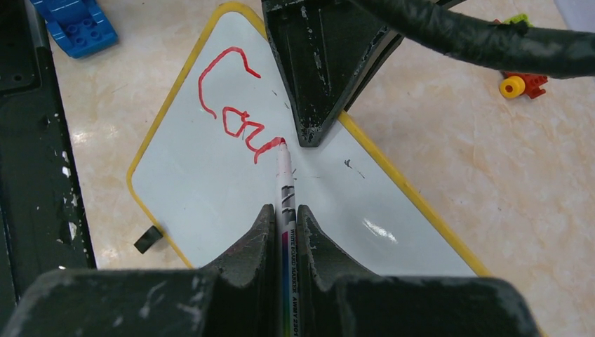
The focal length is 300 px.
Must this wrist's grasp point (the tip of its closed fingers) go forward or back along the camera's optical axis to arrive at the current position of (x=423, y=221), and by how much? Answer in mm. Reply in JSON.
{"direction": "forward", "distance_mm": 25}

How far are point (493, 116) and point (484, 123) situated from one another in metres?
0.019

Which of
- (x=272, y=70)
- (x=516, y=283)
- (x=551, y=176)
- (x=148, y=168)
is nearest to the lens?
(x=272, y=70)

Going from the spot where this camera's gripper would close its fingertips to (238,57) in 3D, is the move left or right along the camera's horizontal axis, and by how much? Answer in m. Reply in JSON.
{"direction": "left", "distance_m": 0.035}

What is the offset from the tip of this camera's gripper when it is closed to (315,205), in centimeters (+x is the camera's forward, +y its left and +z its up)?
(5.6, -1.6, -0.3)

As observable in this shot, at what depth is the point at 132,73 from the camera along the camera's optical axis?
1.130 feet

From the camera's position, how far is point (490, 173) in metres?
0.390

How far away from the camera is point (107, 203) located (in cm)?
31.2

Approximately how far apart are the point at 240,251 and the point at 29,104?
36.7cm

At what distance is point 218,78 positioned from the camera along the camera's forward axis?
211 mm

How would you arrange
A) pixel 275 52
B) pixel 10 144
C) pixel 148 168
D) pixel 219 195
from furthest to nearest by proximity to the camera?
pixel 10 144 → pixel 148 168 → pixel 219 195 → pixel 275 52

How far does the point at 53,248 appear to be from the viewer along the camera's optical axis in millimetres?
294

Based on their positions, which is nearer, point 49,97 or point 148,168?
point 148,168

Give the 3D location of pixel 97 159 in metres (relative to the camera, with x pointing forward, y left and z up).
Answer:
(0.320, 0.213, 0.012)

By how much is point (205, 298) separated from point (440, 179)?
1.287ft

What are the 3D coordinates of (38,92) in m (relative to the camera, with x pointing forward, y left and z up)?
(0.323, 0.279, 0.084)

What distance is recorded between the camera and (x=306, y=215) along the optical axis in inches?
4.74

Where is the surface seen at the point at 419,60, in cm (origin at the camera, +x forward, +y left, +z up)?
(40.9, -16.6, 15.0)

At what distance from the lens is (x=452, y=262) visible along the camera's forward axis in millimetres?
173

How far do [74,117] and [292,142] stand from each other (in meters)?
0.273

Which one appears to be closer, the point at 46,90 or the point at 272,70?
the point at 272,70

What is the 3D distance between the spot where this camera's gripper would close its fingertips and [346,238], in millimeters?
68

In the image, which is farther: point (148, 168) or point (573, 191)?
point (573, 191)

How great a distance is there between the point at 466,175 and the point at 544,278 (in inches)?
6.20

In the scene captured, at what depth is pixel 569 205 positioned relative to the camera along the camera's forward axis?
398 mm

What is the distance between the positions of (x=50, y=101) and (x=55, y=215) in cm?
12.4

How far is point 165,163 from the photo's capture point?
0.259 meters
